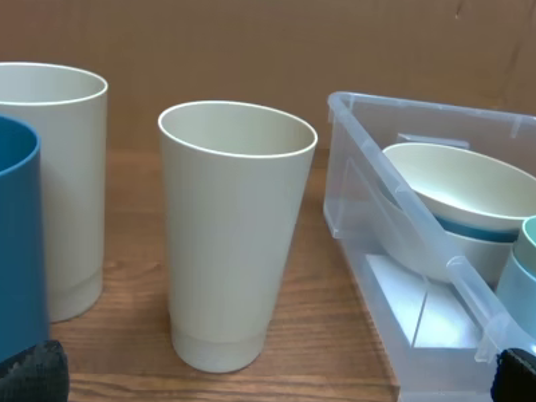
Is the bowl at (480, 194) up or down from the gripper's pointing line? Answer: down
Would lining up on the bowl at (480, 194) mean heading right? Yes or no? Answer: Yes
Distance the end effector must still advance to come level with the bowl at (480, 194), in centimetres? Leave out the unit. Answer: 36.9
